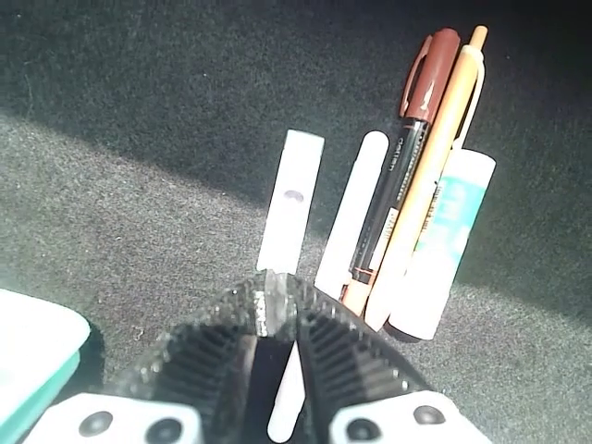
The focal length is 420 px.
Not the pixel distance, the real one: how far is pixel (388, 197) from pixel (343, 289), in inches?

about 1.9 in

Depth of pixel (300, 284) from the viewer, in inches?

about 5.0 in

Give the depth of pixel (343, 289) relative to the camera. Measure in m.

about 0.196 m

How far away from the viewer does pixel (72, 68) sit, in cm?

about 19.3 cm

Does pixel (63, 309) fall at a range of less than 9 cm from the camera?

no

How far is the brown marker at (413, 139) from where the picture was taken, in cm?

about 18.8 cm

